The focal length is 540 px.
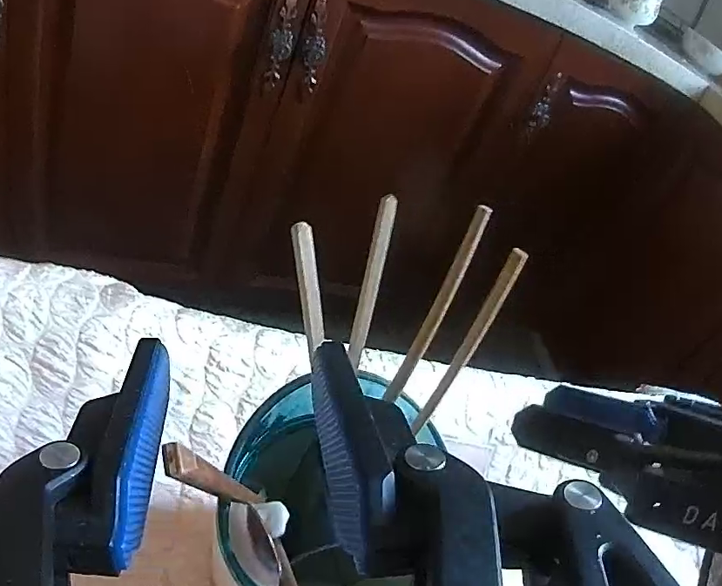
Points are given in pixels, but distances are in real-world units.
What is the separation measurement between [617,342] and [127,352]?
1043 millimetres

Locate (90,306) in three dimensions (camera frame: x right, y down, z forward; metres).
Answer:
(-0.175, 0.011, 0.319)

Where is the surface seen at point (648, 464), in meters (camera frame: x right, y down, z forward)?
(0.100, 0.059, 0.157)

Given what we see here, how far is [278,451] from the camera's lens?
25.5 centimetres

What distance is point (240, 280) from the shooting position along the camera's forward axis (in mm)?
991

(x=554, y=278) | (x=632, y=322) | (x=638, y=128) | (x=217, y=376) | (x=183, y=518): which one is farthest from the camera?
(x=554, y=278)

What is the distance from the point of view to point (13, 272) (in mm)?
308

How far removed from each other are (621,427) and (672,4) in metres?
1.522

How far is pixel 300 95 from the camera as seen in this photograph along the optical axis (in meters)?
0.722

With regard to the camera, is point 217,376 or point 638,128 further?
point 638,128

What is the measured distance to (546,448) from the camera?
0.197m

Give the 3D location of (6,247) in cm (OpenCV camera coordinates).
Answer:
(-62.6, -7.0, 80.5)

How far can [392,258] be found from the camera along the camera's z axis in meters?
1.024

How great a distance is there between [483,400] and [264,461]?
0.213m

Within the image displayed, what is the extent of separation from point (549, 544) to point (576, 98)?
0.901 metres

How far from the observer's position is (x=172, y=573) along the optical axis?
0.922 ft

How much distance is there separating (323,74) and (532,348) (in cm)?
88.6

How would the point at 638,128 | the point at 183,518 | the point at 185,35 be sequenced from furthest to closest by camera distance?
the point at 638,128 > the point at 185,35 > the point at 183,518

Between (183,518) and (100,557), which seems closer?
(100,557)

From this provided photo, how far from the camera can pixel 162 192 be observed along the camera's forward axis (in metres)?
0.799

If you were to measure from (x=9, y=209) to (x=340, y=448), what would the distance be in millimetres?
881

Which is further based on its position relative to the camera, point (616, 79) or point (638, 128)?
point (638, 128)

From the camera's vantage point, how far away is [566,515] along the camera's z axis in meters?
0.077
